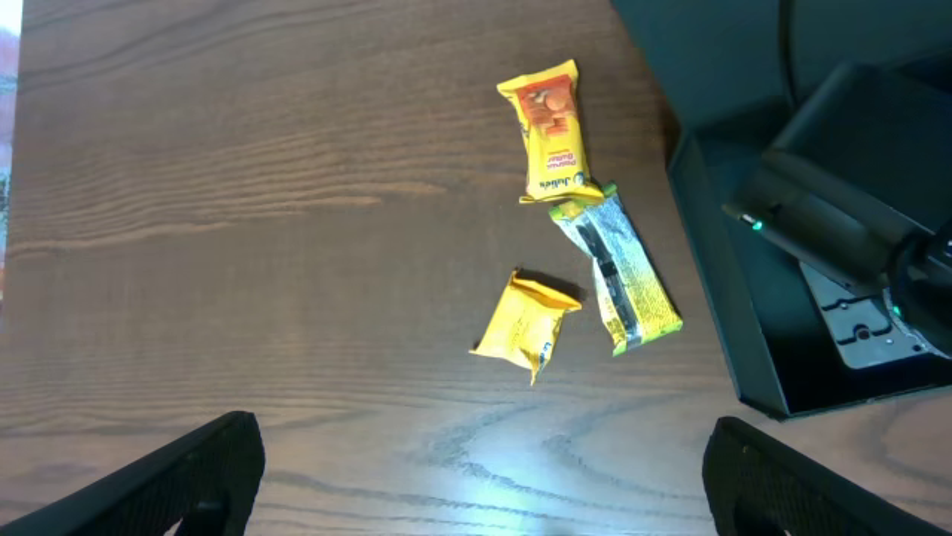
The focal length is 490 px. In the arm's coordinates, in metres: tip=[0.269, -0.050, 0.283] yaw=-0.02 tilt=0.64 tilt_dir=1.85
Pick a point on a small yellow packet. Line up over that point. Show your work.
Small yellow packet: at (524, 328)
Going straight down, the gripper lands at: (557, 367)
Error right in the image: about -0.023 m
Error up in the image: about 0.030 m
Image right, in the arm's axes = (cos(yaw), sin(yaw)) = (cos(-0.02), sin(-0.02)) = (1.000, -0.020)
Image up, in the arm's axes = (-sin(yaw), cos(yaw)) = (0.020, 1.000)
Move = error right * image right + error up * image up = -0.023 * (1.000, -0.020) + 0.030 * (0.020, 1.000) = (-0.022, 0.030) m
Goal = tip + move = (0.269, -0.050) + (-0.022, 0.030) = (0.247, -0.020) m
Distance to move = sqrt((-0.022)^2 + 0.030^2) = 0.037 m
Lined up to begin with (within 0.02 m)? 0.037 >= 0.02, so no
